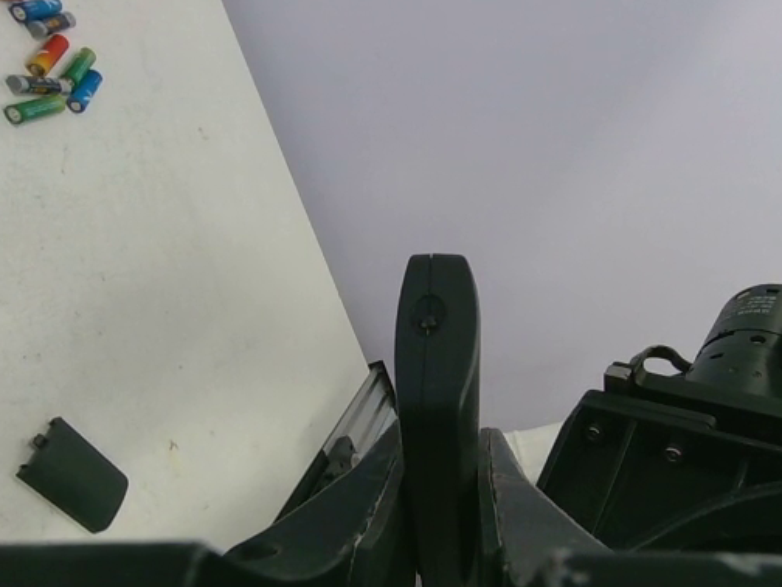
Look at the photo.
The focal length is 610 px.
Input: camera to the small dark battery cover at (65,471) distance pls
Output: Roughly 12.3 inches
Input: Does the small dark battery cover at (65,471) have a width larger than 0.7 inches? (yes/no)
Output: Yes
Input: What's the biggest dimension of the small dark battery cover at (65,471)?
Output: Roughly 2.3 inches
